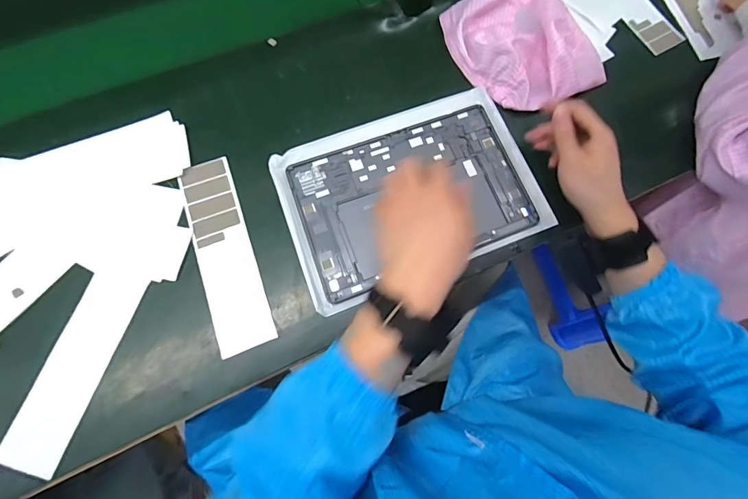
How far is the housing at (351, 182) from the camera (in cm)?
46.9
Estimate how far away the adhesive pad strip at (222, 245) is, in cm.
43.9
